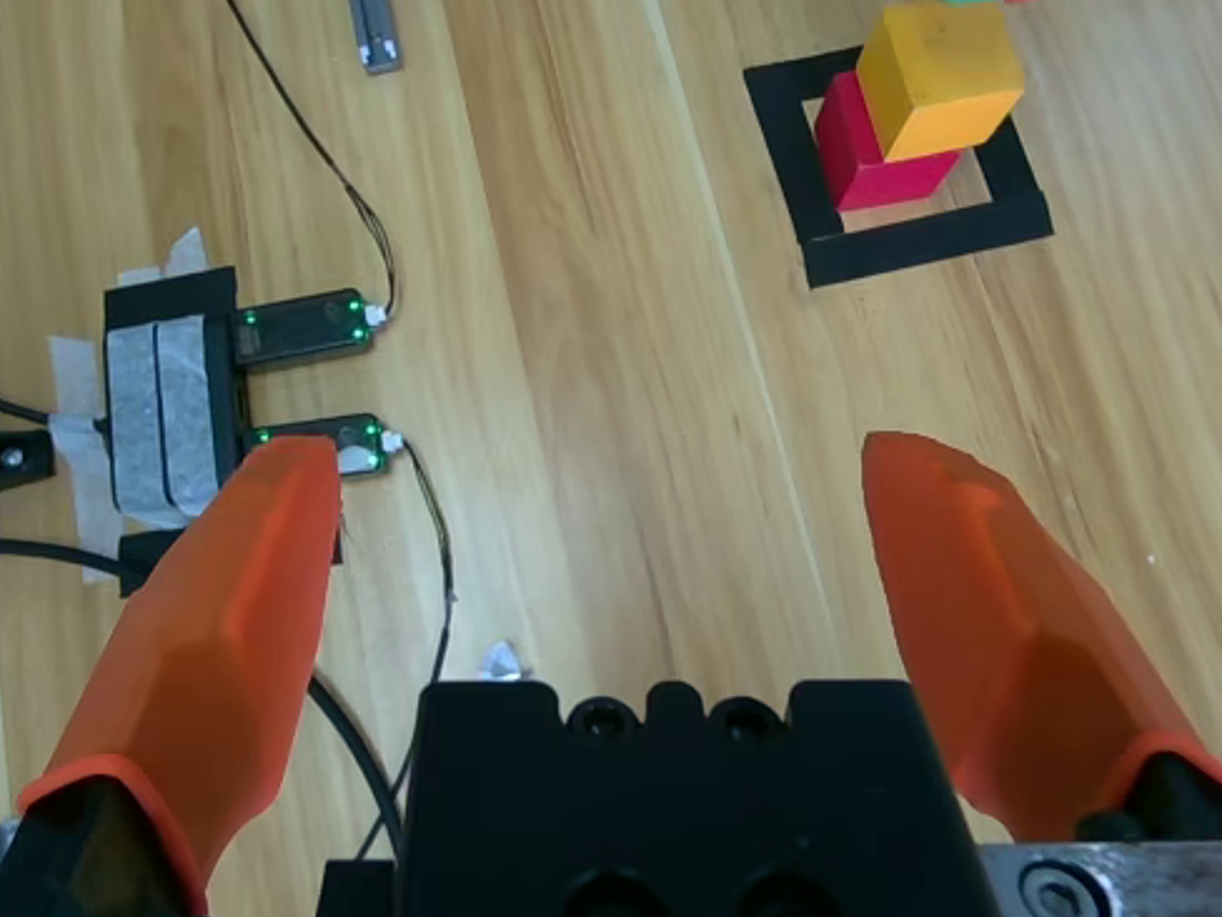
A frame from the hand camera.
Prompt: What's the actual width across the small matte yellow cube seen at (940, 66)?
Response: About 2.0 inches.

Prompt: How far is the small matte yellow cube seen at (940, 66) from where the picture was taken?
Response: About 12.7 inches.

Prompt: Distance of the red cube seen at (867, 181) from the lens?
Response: About 14.8 inches.

